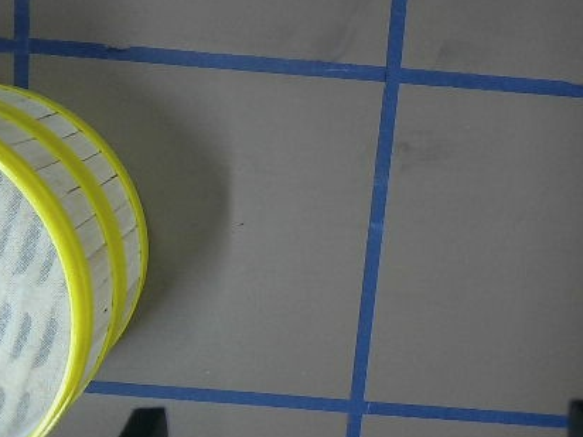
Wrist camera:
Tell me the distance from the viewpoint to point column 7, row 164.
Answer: 332 mm
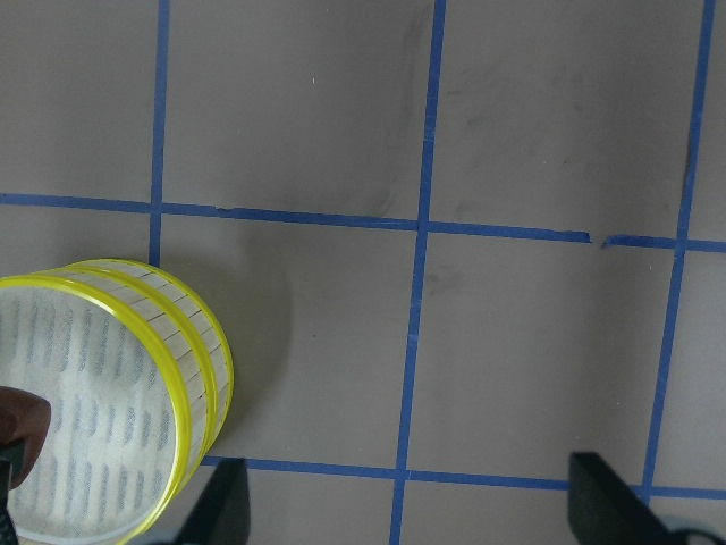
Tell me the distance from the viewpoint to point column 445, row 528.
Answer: 512 mm
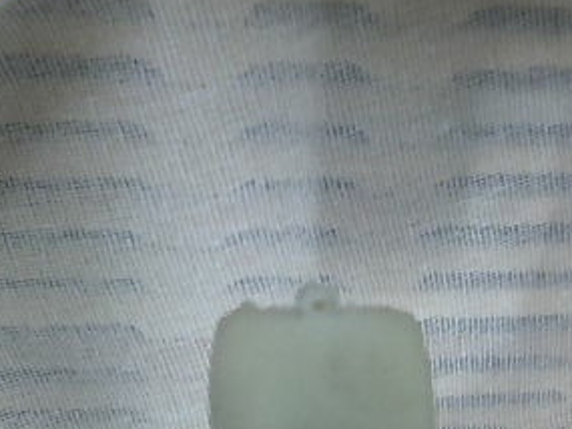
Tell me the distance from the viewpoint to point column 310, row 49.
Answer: 212 mm
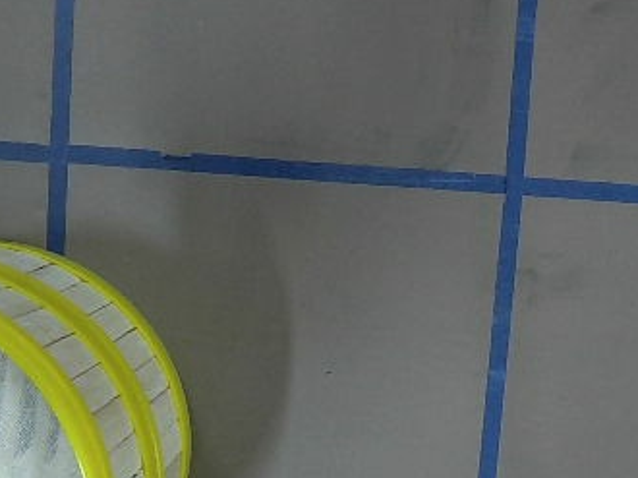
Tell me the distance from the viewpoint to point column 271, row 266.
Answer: 491 mm
